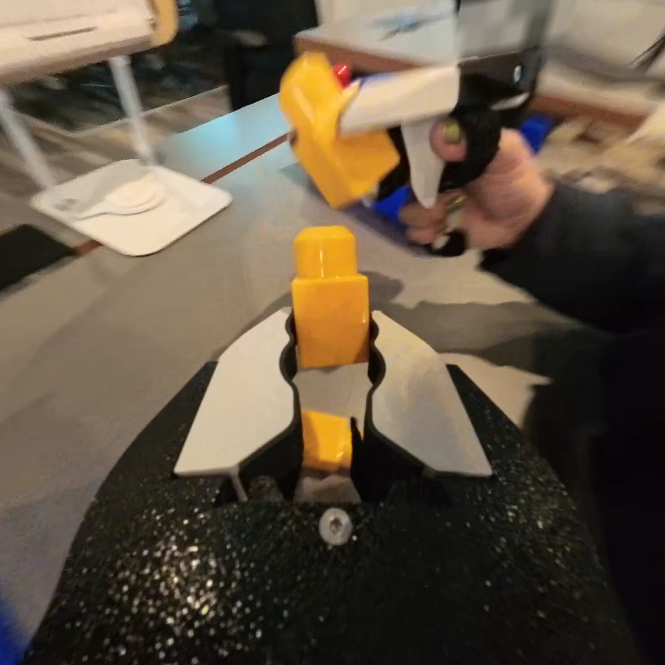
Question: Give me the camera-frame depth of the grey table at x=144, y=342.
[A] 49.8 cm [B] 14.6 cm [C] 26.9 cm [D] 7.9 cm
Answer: [C]

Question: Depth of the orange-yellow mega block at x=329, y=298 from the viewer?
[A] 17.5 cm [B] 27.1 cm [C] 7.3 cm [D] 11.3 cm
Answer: [D]

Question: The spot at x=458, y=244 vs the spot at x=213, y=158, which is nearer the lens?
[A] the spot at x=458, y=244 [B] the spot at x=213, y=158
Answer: [A]

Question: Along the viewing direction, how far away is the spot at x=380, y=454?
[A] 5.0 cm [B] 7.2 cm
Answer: [B]

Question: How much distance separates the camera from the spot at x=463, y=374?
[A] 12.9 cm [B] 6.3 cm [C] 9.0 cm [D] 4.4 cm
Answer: [C]

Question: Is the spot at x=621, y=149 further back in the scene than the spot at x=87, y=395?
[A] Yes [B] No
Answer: [A]

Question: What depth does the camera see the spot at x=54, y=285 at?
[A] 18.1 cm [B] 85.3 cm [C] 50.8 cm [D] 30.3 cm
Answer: [D]

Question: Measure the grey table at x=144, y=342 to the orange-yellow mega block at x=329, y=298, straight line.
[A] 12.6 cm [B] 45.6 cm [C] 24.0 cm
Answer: [C]

